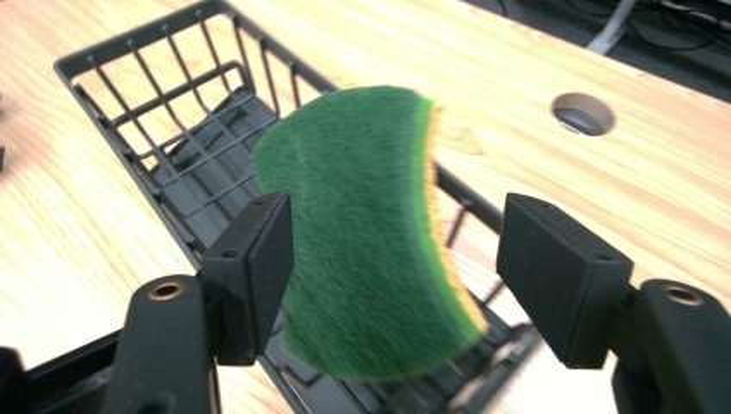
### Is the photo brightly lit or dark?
The photo is brightly lit, with the light wooden surface looking very pale in places.

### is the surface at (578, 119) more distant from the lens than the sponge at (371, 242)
yes

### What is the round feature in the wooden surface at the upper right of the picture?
A round hole

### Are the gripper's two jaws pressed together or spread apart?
The two jaws are spread apart with a wide gap between them.

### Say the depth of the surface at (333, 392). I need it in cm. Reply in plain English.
Estimated at 18.2 cm.

